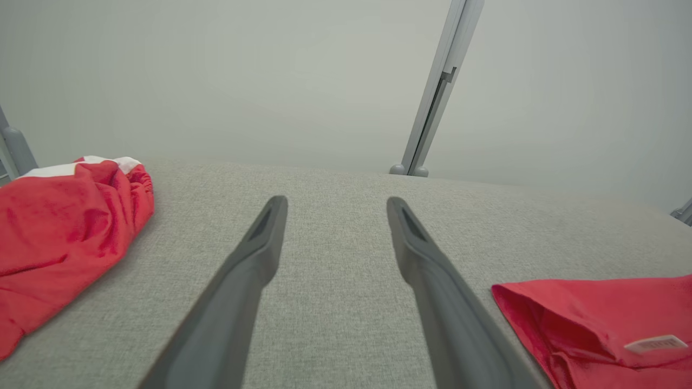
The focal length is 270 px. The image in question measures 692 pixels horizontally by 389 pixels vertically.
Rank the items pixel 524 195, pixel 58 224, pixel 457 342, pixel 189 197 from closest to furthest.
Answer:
pixel 457 342 → pixel 58 224 → pixel 189 197 → pixel 524 195

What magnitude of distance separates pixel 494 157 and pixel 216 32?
0.743m

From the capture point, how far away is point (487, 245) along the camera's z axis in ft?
0.942

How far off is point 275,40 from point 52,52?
465mm

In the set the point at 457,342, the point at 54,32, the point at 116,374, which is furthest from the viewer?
the point at 54,32

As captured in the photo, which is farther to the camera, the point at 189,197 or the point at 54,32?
the point at 54,32

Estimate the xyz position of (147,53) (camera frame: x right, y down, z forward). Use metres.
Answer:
(-0.413, -0.292, 0.527)

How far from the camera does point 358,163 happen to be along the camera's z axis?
711 millimetres

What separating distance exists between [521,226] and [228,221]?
341 mm

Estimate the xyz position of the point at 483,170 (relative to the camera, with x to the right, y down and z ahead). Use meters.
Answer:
(0.393, -0.069, 0.760)

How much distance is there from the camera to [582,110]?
0.673 metres

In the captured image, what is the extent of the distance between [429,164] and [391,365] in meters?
0.633

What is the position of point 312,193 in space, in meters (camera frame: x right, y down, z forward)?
(-0.042, -0.001, 0.332)

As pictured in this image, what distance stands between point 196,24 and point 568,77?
850 mm

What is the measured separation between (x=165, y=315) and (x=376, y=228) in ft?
0.633

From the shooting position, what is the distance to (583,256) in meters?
0.296

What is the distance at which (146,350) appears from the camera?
0.159 meters

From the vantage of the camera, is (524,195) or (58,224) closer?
(58,224)

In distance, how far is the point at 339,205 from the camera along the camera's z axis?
31.5 centimetres

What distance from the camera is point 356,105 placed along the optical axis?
624 millimetres

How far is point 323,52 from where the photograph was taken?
0.555m

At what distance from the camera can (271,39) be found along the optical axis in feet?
1.748

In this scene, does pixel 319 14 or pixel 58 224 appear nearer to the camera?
pixel 58 224
